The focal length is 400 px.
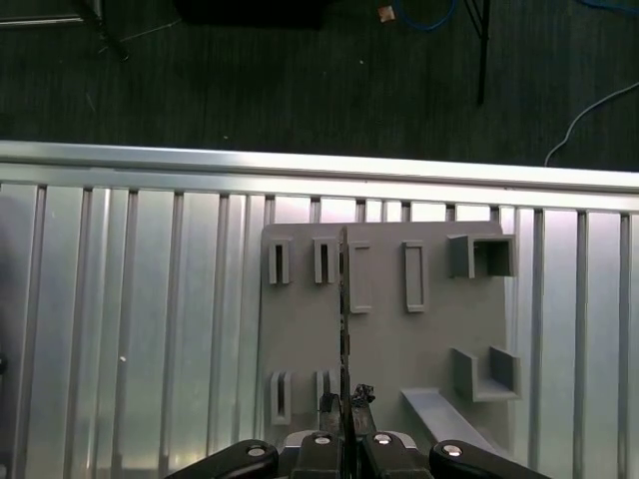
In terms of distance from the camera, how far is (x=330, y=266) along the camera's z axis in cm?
31.4

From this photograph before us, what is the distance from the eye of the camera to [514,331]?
342mm

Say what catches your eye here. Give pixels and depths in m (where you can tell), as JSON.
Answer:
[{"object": "block", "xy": [439, 318], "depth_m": 0.335}, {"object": "strip", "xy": [344, 299]}]

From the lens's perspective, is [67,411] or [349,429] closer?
[349,429]

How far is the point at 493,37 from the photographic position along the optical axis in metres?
1.208

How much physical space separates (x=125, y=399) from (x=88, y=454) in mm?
55

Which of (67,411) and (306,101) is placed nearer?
(67,411)

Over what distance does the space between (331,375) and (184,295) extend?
141mm

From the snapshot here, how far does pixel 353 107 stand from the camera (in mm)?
1168

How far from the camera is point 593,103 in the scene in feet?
3.975

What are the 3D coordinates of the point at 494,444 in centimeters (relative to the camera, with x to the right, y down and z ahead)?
(14.6, 16.6, 32.5)

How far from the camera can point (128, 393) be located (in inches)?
13.11

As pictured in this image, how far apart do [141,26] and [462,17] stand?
38.28 inches

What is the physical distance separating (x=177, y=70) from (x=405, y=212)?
3.499 ft

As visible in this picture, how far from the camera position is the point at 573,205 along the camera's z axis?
1.151ft

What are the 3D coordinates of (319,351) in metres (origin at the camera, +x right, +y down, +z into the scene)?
(0.001, 0.090, 0.332)

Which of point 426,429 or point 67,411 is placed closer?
point 426,429

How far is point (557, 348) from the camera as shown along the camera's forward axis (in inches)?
13.49
